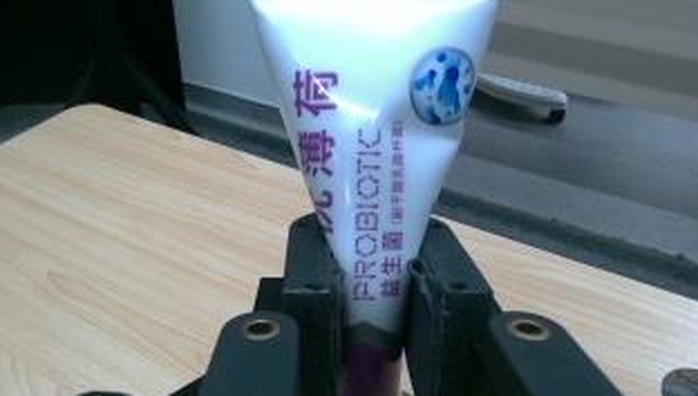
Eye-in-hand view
The spot at (39, 68) and the white tube near (372, 97) are 155.3 centimetres apart.
In camera coordinates, the white tube near (372, 97) has a depth of 7.8 centimetres.
In camera coordinates, the spot at (39, 68) has a depth of 131.9 centimetres.
